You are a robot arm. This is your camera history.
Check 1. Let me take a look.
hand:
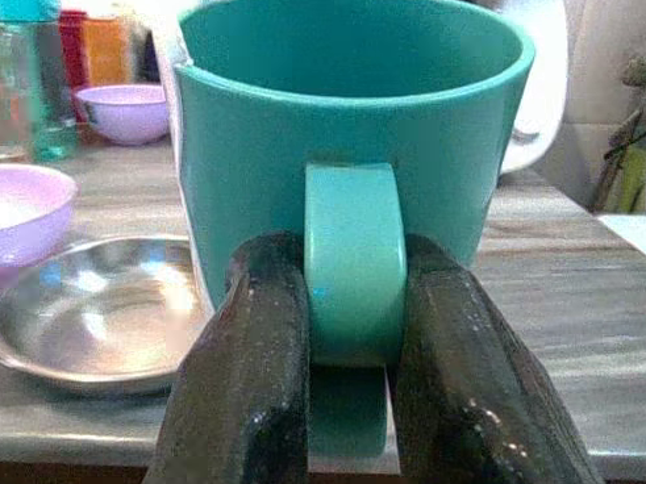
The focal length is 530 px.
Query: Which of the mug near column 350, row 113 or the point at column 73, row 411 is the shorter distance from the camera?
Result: The mug near column 350, row 113.
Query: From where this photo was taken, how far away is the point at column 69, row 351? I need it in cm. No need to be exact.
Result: 30 cm.
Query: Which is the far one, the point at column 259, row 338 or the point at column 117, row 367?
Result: The point at column 117, row 367.
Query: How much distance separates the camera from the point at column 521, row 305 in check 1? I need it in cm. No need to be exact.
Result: 38 cm.
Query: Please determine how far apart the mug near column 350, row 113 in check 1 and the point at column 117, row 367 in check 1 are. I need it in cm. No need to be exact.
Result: 26 cm.
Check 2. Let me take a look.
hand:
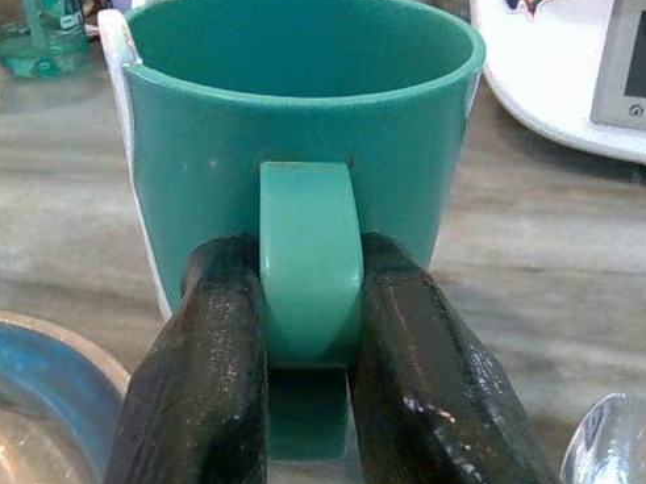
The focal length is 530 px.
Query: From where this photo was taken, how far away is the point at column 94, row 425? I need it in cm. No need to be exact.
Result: 14 cm.
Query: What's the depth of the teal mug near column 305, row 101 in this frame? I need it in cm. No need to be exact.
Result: 9 cm.
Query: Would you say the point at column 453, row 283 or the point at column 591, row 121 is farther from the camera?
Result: The point at column 591, row 121.
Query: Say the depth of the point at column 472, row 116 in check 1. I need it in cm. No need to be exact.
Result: 9 cm.
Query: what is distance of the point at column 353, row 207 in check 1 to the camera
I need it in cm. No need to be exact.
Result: 8 cm.
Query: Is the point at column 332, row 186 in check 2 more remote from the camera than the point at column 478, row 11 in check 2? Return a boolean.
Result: False
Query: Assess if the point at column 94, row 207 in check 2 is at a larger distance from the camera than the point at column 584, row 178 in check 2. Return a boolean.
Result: False
